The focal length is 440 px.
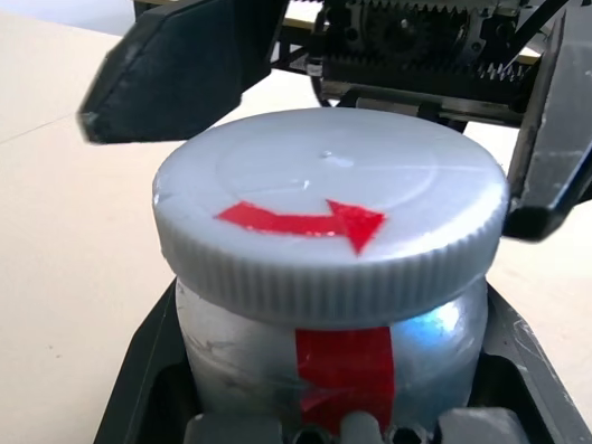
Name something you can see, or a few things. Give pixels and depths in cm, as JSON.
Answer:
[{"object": "round grey cap", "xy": [331, 220], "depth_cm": 7.0}, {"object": "bottle", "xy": [331, 337], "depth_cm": 7.1}]

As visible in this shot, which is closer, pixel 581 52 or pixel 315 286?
pixel 315 286

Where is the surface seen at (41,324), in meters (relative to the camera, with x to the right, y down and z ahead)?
(-0.153, 0.062, 0.260)

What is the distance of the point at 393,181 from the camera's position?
8.0 cm

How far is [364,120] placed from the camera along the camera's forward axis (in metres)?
0.106

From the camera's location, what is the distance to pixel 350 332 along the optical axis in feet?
0.234

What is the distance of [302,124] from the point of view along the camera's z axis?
0.104 metres

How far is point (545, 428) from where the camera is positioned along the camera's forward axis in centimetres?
7.2

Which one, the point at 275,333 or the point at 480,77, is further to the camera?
the point at 480,77

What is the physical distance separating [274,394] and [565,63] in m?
0.092

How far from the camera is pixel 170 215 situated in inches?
2.94

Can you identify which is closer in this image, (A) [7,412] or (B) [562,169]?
(B) [562,169]

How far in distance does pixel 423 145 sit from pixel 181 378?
69mm

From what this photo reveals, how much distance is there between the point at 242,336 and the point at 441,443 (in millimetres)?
35

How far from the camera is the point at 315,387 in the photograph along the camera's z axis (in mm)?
74

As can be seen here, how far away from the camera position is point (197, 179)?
8.3 cm

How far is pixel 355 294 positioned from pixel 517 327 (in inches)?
1.91

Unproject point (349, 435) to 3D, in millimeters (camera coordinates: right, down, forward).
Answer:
(8, 32, 65)
